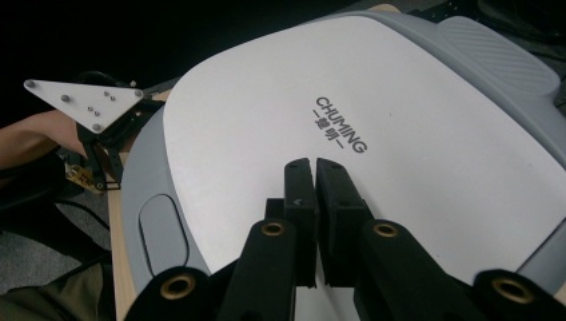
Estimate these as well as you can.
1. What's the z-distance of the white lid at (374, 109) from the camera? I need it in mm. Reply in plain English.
From the lens, the white lid at (374, 109) is about 144 millimeters away.
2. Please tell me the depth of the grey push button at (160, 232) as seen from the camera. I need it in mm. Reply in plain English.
The estimated depth of the grey push button at (160, 232) from the camera is 135 millimeters.
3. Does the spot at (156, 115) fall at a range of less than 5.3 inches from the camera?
no
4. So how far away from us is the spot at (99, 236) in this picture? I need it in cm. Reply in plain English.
The distance between the lens and the spot at (99, 236) is 119.0 centimeters.
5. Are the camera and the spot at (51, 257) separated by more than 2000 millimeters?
no
